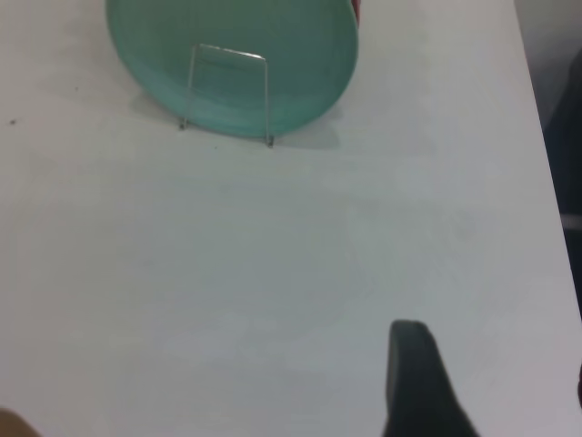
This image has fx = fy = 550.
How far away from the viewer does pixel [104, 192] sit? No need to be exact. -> Looks like 48cm.
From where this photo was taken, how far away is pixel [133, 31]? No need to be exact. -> Pixel [133, 31] sits about 49cm away.
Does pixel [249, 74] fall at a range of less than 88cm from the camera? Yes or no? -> Yes.
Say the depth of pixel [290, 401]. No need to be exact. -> Looks like 41cm.
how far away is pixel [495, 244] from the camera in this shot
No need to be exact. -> Pixel [495, 244] sits about 51cm away.
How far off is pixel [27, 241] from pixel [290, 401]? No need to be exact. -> roughly 24cm
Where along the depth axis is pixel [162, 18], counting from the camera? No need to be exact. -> Maybe 50cm.
